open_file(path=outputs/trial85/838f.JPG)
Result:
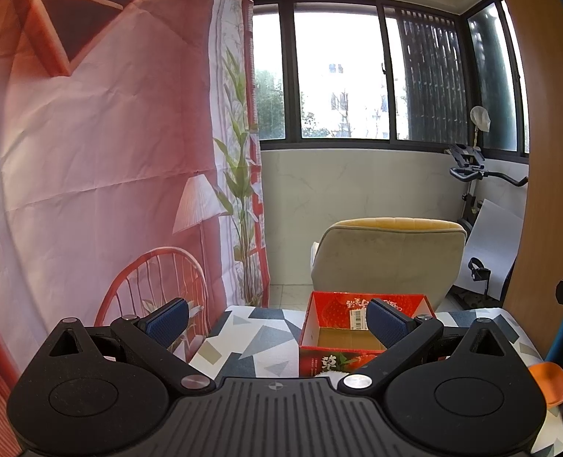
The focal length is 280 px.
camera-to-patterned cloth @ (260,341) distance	70.3 centimeters
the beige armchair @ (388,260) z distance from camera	68.8 centimeters
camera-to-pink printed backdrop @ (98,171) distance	36.7 centimeters
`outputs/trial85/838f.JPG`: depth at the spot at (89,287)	35.4 centimeters
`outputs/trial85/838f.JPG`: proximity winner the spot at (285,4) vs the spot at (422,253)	The spot at (422,253)
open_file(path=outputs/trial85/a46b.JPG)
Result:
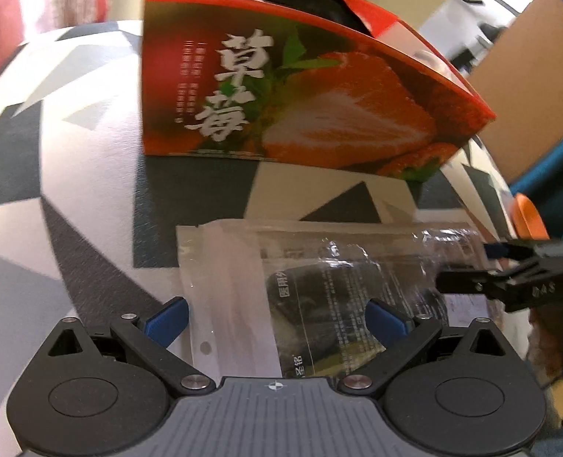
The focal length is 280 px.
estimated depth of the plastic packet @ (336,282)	19.2 centimeters
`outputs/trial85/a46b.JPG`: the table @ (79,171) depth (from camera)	16.7 centimeters
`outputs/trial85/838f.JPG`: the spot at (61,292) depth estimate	29.8 centimeters
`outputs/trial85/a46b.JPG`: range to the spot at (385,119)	19.8 centimeters
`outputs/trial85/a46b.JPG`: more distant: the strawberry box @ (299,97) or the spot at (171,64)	The strawberry box @ (299,97)
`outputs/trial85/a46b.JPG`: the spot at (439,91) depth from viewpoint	17.1 centimeters
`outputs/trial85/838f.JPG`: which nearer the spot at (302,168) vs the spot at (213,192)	The spot at (213,192)
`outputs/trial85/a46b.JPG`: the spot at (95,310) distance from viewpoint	13.2 centimeters
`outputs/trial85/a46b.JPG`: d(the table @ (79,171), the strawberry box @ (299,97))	17.2 centimeters
